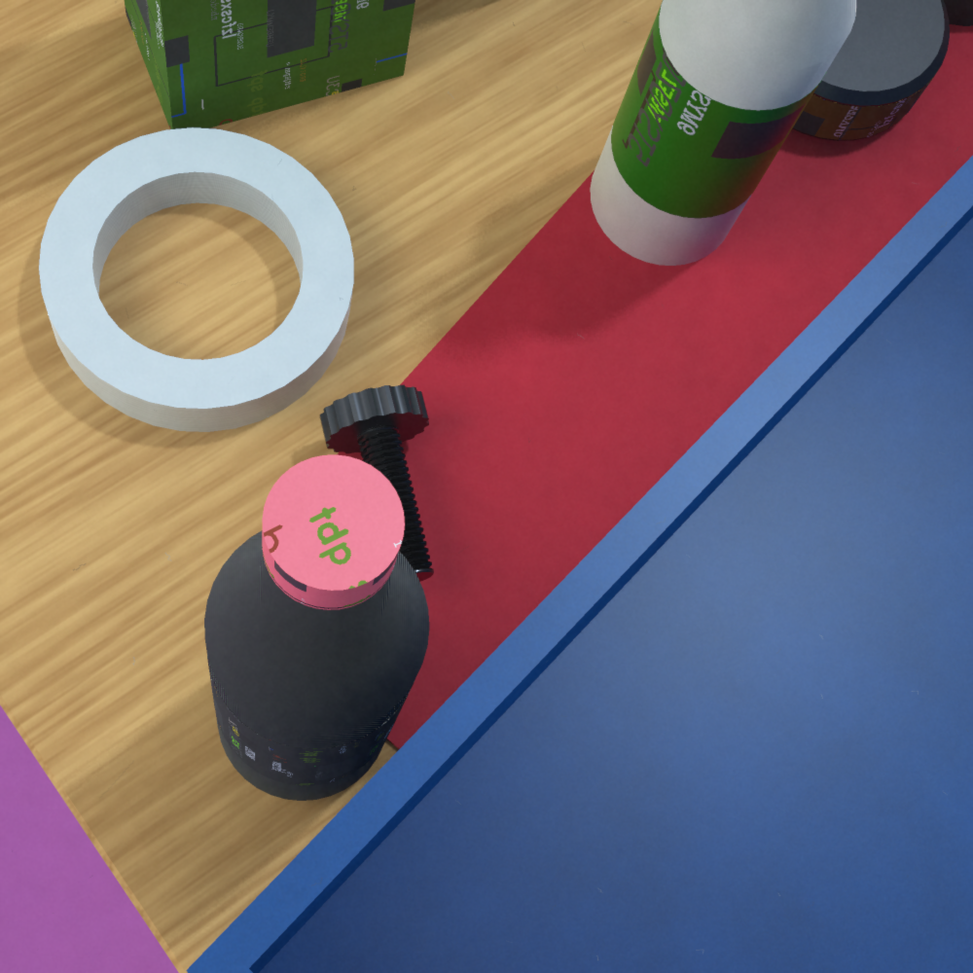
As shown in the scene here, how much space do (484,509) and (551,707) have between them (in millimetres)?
78

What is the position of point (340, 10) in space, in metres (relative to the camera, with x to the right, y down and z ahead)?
(-0.054, -0.175, 0.575)

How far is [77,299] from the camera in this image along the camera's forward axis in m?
0.561

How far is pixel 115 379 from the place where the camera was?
1.816 ft

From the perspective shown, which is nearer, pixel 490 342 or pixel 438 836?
pixel 438 836

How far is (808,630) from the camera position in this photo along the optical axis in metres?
0.580

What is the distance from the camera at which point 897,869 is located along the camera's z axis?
55.6 cm

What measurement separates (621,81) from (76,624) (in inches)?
12.29

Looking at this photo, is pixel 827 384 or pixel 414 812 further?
pixel 827 384

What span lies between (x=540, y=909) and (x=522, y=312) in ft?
0.737

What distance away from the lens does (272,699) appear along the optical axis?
1.304 ft

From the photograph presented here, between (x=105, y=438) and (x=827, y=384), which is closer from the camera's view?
(x=105, y=438)

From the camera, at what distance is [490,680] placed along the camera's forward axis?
38.6 centimetres

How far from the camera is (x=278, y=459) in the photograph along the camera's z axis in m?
0.578

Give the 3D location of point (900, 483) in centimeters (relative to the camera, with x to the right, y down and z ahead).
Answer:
(16.0, -0.1, 60.4)

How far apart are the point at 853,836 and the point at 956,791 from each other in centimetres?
4.4

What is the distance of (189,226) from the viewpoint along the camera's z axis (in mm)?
602
